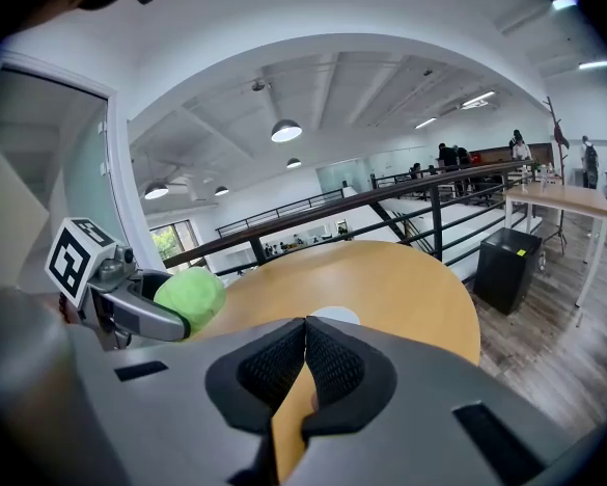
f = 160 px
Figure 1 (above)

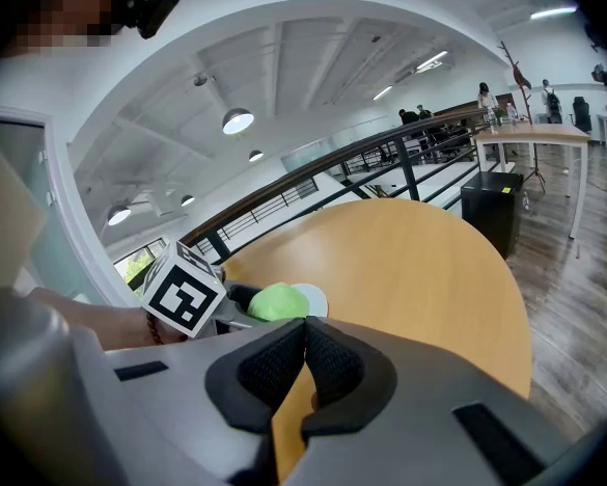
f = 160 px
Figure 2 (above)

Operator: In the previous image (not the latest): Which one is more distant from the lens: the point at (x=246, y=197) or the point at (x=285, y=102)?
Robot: the point at (x=246, y=197)
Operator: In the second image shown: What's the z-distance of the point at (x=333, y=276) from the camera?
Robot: 0.3 m
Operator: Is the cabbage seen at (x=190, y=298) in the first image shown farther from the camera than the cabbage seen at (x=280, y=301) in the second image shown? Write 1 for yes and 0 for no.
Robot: 0
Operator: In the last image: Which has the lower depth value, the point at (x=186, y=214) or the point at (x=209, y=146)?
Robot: the point at (x=209, y=146)
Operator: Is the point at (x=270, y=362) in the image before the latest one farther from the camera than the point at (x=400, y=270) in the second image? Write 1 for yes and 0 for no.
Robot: 0
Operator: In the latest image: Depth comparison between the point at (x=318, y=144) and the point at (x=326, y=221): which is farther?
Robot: the point at (x=318, y=144)
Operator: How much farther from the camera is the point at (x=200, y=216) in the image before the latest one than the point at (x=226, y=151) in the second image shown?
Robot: 1.0 m
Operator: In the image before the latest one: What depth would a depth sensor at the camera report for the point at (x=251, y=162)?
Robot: 5.9 m
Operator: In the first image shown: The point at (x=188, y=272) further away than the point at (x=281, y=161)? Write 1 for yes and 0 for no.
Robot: 0
